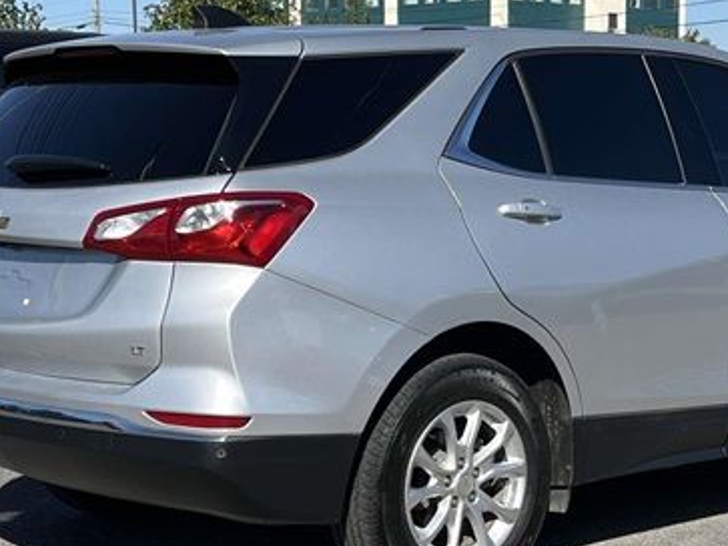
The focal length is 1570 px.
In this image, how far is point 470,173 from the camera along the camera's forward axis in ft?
16.0

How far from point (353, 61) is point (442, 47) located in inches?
15.1

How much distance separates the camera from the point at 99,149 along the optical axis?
4.75 meters

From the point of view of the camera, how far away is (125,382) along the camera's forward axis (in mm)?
4469

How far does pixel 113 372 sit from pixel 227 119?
0.79m

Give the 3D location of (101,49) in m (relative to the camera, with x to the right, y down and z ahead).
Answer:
(-0.82, -0.70, 4.96)

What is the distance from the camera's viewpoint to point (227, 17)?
5794mm

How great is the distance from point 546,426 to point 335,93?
4.18 feet

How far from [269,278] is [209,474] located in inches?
22.3

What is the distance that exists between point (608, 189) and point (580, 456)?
2.94 ft

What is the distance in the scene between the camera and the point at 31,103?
522 centimetres

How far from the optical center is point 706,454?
5556 millimetres

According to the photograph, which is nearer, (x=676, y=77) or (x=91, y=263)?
(x=91, y=263)

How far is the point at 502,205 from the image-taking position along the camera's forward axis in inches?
193

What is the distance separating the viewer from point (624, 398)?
520 centimetres

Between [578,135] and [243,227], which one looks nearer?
[243,227]

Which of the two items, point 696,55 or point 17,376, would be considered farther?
point 696,55

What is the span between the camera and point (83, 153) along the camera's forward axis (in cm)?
478

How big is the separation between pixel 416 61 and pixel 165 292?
1.19 metres

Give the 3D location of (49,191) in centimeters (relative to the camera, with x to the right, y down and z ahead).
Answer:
(-94, -24, 475)

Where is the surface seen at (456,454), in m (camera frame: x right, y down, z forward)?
(0.28, 0.56, 4.79)
